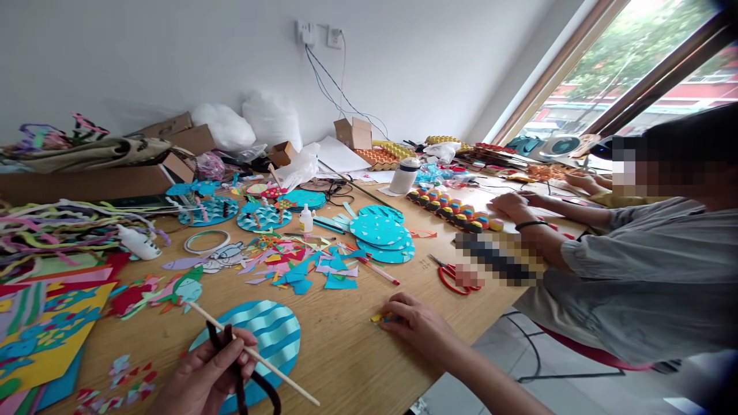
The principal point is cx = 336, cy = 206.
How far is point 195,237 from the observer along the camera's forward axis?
0.443m

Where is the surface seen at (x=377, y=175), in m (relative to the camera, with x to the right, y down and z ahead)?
(0.204, -0.205, 0.907)

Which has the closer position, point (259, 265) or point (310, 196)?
point (259, 265)

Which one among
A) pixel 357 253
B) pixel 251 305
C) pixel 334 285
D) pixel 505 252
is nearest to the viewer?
pixel 251 305

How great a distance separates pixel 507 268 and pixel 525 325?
3.461 feet

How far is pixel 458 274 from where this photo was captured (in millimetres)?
397

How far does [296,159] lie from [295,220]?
0.330 metres

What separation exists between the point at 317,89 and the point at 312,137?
326mm

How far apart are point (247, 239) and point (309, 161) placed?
1.400ft

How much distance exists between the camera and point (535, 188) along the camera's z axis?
94.0cm

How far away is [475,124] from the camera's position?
1.949 metres

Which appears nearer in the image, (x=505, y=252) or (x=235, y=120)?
(x=505, y=252)

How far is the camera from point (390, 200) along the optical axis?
682 mm

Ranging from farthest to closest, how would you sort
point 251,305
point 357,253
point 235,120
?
point 235,120, point 357,253, point 251,305

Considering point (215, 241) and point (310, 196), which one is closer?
point (215, 241)

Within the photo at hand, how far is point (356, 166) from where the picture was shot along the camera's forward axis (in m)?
0.930

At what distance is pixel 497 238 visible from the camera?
1.745ft

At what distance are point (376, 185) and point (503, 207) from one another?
1.497 feet

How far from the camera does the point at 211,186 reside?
0.524m

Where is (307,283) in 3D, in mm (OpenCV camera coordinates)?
(-57, 198, 352)

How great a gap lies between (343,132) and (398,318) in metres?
1.121

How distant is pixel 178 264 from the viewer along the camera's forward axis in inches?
14.84

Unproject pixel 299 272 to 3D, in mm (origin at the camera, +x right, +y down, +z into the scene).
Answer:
(-78, 180, 373)
